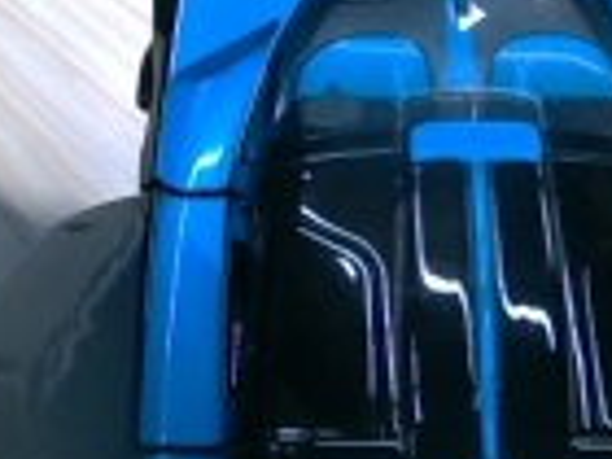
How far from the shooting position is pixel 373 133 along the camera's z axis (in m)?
0.082

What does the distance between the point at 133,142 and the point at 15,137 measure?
0.029 metres

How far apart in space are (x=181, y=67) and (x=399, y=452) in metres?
0.038

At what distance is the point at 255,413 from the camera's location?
3.14 inches

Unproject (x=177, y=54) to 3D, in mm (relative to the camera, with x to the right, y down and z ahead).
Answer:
(-11, -16, 86)

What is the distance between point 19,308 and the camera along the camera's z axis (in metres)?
0.072

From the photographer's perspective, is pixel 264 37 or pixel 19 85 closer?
pixel 264 37

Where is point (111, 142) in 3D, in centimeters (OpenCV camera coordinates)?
(-4.6, -2.1, 22.9)

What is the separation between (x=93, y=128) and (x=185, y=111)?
0.501ft

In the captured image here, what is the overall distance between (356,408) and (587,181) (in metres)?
0.028

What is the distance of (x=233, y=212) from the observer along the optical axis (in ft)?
0.267

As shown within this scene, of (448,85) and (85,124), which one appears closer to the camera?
(448,85)

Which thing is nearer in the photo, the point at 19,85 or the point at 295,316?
the point at 295,316

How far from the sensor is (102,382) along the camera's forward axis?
0.074 m

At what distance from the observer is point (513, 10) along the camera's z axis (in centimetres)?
8.5

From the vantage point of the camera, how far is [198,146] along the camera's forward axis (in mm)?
83

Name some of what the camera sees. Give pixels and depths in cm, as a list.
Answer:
- blue toy car [461,225]: 7.9 cm

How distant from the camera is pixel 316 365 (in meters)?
0.079
